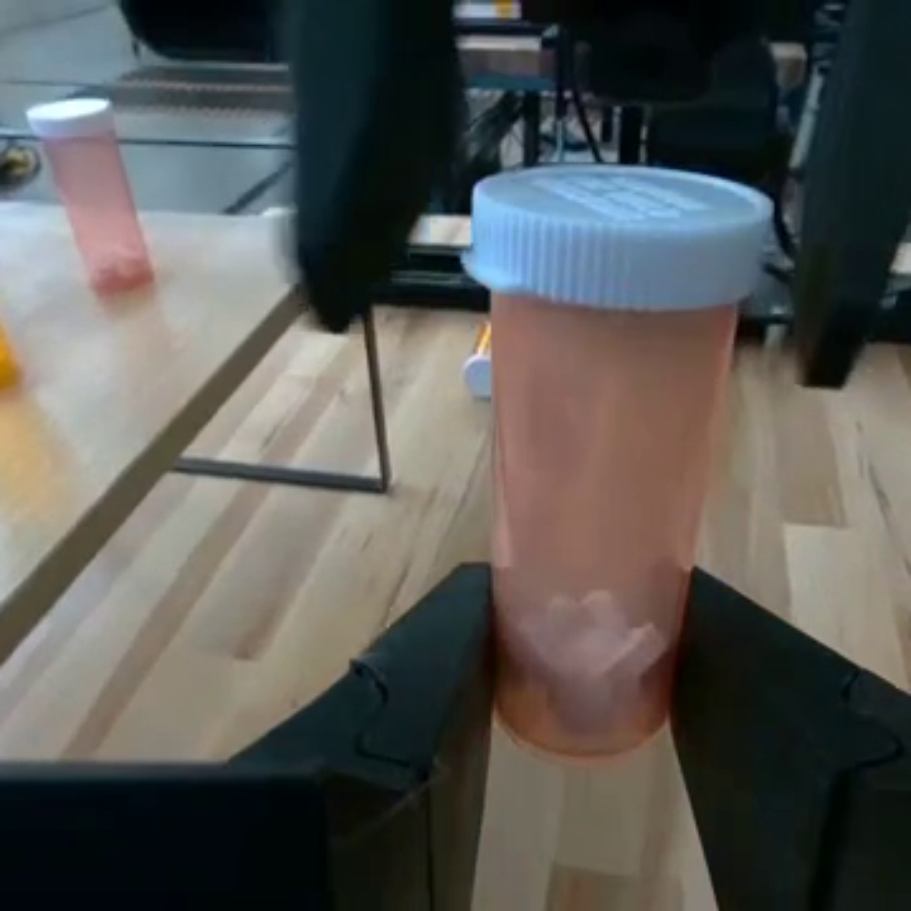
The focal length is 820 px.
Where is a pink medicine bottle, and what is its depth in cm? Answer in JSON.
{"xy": [616, 251], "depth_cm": 6.9}
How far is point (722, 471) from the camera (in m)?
0.45
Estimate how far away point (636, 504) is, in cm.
8.1
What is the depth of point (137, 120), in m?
4.05
